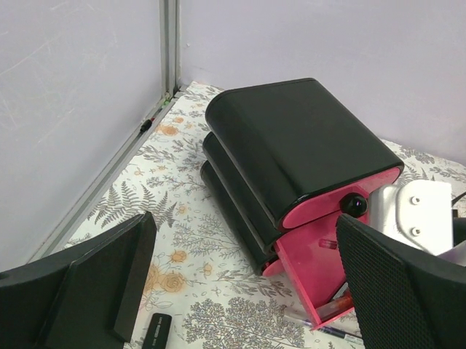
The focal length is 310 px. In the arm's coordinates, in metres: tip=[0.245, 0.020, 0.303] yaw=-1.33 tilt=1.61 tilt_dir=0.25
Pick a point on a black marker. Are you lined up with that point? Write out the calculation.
Black marker: at (162, 323)
Spot straight below the gripper: below the picture
Error right in the picture ≈ -0.054 m
Error up in the picture ≈ 0.036 m
Picture right, in the arm's axes = (cos(yaw), sin(yaw)) = (cos(-1.33), sin(-1.33)) = (0.238, -0.971)
Picture up, in the arm's axes = (-sin(yaw), cos(yaw)) = (0.971, 0.238)
Move = error right × picture right + error up × picture up = -0.054 × (0.238, -0.971) + 0.036 × (0.971, 0.238) = (0.022, 0.061) m
New position = tip + move = (0.245, 0.020) + (0.022, 0.061) = (0.267, 0.081) m
Distance to move = √(0.022² + 0.061²) = 0.065 m
Lined up (within 0.02 m)? 0.065 ≥ 0.02, so no
